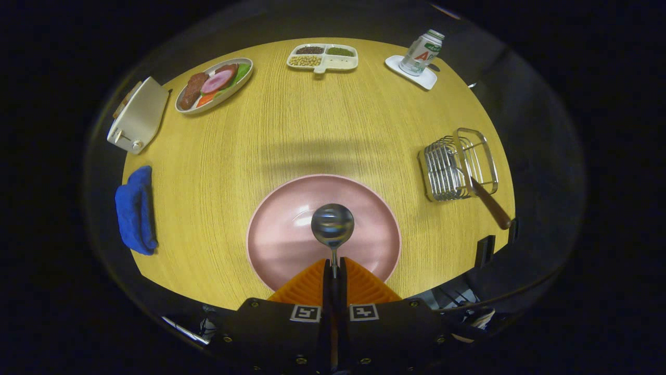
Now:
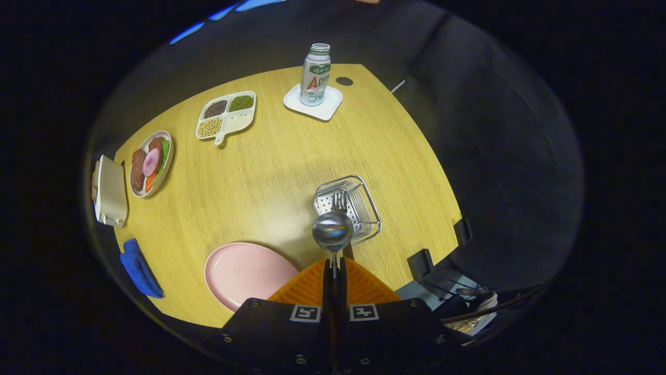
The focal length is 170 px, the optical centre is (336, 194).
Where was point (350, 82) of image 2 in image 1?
[438, 69]
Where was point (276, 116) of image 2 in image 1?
[378, 71]
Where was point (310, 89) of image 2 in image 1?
[418, 60]
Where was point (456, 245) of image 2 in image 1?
[506, 241]
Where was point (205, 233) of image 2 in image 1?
[271, 159]
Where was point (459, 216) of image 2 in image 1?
[513, 216]
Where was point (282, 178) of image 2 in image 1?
[389, 123]
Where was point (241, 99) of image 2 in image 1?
[339, 50]
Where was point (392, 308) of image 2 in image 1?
on the gripper
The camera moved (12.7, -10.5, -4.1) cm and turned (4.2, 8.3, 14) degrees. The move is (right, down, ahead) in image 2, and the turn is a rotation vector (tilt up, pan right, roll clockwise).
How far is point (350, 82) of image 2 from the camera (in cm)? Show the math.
Match in image 1: (438, 69)
Lens distortion: too large to triangulate
Depth by eye: about 46.7 cm
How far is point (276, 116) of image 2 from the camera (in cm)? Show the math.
Match in image 1: (378, 71)
Lens distortion: too large to triangulate
Depth by eye: about 37.1 cm
